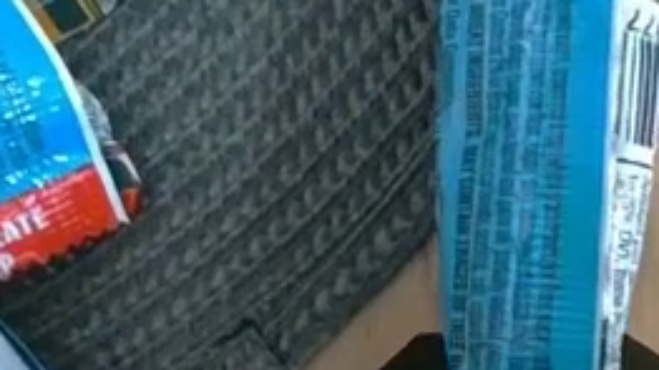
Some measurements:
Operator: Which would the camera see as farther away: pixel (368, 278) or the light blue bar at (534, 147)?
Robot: That's pixel (368, 278).
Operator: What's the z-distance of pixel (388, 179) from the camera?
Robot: Estimated at 11.9cm.
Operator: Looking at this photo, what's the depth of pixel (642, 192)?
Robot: The camera is 9.0cm from pixel (642, 192).
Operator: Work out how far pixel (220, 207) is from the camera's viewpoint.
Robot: I'd estimate 12.4cm.
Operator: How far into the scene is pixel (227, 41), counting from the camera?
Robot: 12.6cm.
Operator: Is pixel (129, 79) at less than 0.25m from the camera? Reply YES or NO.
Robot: YES
